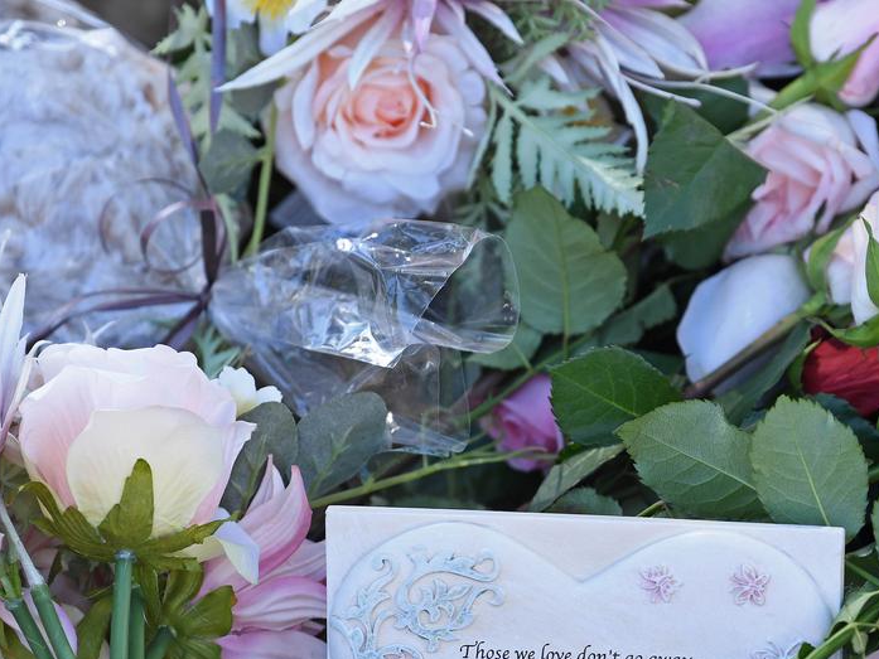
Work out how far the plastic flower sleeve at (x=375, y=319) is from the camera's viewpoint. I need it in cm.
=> about 68.4 centimeters
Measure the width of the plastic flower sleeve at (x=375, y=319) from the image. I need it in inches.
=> about 3.0 inches
